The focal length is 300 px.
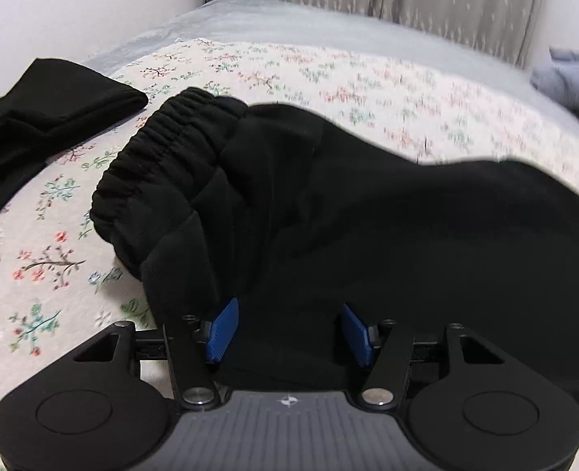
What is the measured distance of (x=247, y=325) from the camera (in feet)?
0.437

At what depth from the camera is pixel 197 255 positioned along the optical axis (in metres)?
0.124

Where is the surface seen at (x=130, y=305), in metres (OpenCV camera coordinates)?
(-0.083, 0.036, 0.140)

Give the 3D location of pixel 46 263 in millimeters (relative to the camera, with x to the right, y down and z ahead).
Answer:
(-155, 17, 148)

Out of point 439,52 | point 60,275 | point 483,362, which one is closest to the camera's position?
point 483,362

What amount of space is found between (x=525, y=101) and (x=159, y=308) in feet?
2.621

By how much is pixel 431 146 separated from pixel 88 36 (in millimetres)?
1406

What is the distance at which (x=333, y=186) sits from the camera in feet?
0.604

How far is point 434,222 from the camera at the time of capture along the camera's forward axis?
0.576 feet

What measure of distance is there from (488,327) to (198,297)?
0.506 ft

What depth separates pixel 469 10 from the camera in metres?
1.362

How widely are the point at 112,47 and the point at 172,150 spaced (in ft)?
1.816

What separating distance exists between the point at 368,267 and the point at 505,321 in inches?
3.67

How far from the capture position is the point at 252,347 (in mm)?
126

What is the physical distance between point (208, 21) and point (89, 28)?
752 millimetres

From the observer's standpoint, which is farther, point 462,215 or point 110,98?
point 110,98

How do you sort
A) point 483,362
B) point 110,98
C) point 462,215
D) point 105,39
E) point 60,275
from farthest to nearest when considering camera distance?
point 105,39 > point 110,98 > point 462,215 > point 60,275 > point 483,362

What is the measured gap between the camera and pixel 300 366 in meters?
0.121

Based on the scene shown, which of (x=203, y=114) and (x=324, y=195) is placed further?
(x=324, y=195)

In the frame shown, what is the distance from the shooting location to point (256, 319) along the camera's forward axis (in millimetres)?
136

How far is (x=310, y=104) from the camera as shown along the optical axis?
0.294 m

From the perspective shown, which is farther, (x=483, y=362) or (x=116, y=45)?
(x=116, y=45)

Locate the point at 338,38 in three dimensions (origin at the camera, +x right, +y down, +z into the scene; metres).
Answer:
(0.102, -0.410, 0.534)
